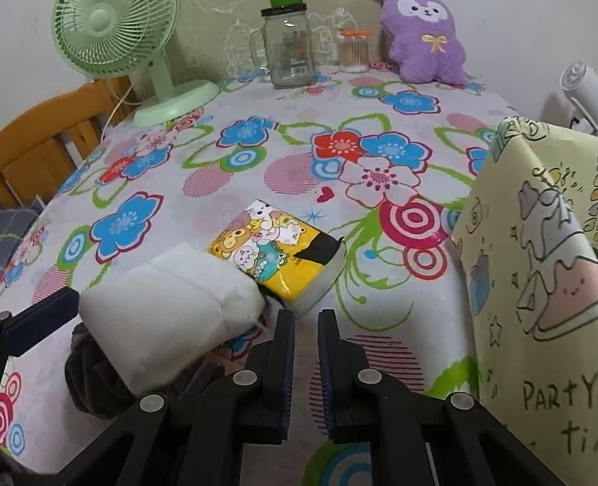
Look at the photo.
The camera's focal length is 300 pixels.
- What is the true 3D distance from the point at [384, 339] to the point at [122, 367]?
- about 5.2 in
- Give the depth of the point at [241, 41] relative to the camera.
- about 19.4 in
- distance from camera to the point at [195, 80]?
- about 20.3 in
- The point at [151, 305] is how far from the camera?
- about 5.2 in
- For the point at [384, 339] and the point at [443, 454], how much farther from the camera is the first?
- about 3.7 in
- depth from camera for the point at [428, 408]
- about 2.6 in
- Give the 3D distance separating the point at [151, 305] and the point at [428, 408].
- about 5.0 in
